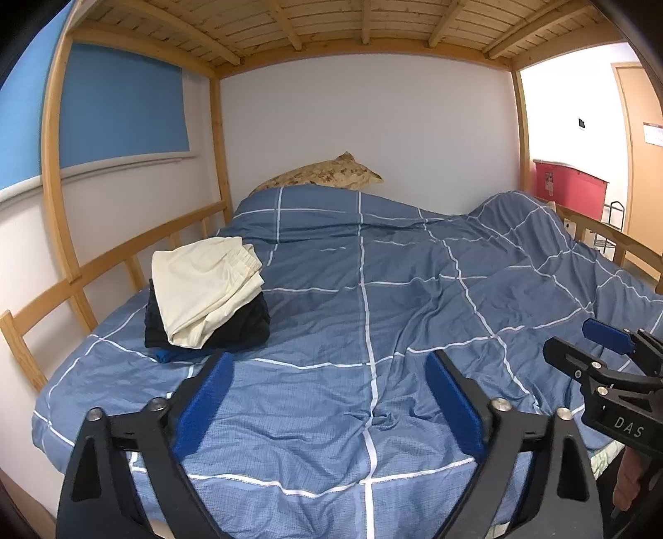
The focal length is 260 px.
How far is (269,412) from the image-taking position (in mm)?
328

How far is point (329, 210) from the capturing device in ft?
3.31

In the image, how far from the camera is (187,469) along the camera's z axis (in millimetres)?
210

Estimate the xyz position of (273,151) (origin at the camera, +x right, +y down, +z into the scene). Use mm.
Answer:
(-320, -754, 1320)

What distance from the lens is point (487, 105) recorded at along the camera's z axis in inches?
40.37

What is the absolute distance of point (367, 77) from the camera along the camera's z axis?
1.08 m

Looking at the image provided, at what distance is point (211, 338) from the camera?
41.6 centimetres

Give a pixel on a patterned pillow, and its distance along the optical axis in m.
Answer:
[323,176], 1.048 m

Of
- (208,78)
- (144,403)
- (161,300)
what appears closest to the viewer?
(144,403)

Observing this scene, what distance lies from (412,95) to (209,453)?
5.424ft

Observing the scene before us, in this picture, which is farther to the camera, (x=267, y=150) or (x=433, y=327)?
(x=267, y=150)

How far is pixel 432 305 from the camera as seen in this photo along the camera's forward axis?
57.2 centimetres

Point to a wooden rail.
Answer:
[104, 265]

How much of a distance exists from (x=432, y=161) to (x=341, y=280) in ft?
3.33

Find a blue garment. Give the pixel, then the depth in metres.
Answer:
(170, 355), 0.438 metres

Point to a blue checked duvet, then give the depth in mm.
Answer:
(394,299), 622 mm

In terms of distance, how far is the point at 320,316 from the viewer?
57.0cm

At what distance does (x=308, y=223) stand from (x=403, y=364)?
0.72 meters

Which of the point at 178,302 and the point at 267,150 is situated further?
the point at 267,150

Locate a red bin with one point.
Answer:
(570,189)

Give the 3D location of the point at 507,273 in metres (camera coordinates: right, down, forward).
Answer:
(0.557, -0.026, 0.646)

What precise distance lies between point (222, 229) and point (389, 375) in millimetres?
983
